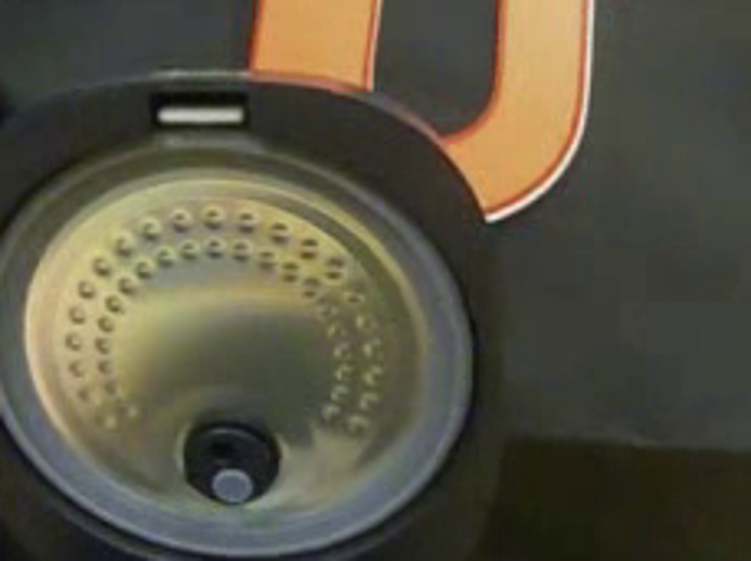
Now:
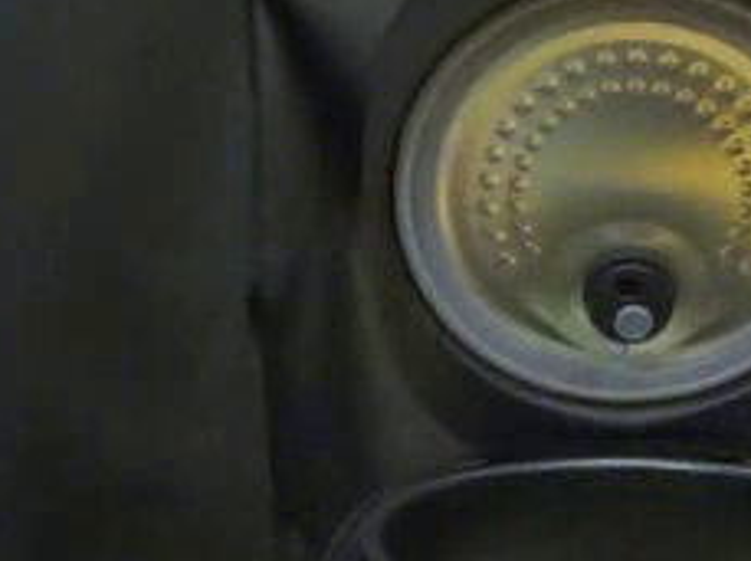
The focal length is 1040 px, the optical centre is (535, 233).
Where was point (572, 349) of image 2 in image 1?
[179, 506]
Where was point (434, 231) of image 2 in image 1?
[27, 388]
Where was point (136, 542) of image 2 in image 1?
out of view
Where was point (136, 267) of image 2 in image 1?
out of view
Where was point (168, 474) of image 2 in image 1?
out of view
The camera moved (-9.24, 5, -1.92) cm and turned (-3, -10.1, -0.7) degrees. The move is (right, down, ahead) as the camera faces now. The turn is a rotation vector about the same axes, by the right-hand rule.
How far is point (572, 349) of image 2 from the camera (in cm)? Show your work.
In image 1: (179, 506)
Lens distortion: too large to triangulate
Depth ~ 45.1 cm
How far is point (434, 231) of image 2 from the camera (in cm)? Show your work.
In image 1: (27, 388)
Lens distortion: too large to triangulate
Depth ~ 43.4 cm
